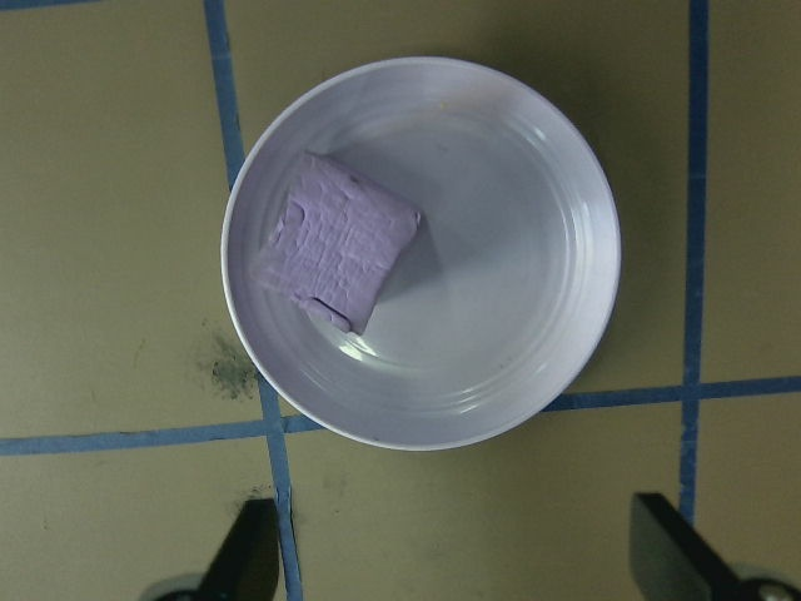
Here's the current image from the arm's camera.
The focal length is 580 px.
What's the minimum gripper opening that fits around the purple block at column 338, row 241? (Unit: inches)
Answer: 2.2 inches
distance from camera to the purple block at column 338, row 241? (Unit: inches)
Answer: 10.7 inches
